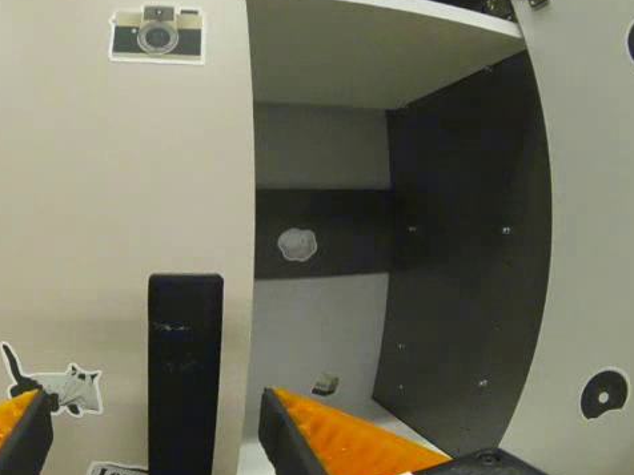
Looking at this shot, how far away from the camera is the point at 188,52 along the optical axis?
0.622 ft

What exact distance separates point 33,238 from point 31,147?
5.2 centimetres

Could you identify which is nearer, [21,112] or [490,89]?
[21,112]

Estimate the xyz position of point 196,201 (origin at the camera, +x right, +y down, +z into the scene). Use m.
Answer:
(-0.057, -0.019, 0.195)

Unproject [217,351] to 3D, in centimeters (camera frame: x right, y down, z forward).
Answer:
(-3.9, 5.5, 17.1)

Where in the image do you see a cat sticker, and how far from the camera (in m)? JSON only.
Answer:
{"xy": [55, 382], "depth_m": 0.177}

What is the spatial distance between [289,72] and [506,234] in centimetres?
26.9

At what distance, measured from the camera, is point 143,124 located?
0.18m

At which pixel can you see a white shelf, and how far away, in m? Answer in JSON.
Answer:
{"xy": [361, 36], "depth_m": 0.304}

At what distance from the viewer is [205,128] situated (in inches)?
7.66

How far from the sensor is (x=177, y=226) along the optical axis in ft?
0.63

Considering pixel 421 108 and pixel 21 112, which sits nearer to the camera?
pixel 21 112

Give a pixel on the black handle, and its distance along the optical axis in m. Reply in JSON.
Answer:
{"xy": [184, 389], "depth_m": 0.167}

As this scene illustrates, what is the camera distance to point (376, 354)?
1.961 feet

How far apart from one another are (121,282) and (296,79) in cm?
31.6

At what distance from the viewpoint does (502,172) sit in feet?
1.21

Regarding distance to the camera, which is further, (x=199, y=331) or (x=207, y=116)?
(x=207, y=116)

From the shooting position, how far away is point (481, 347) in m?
0.40

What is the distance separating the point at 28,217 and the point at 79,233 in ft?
0.09

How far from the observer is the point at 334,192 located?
1.781 ft
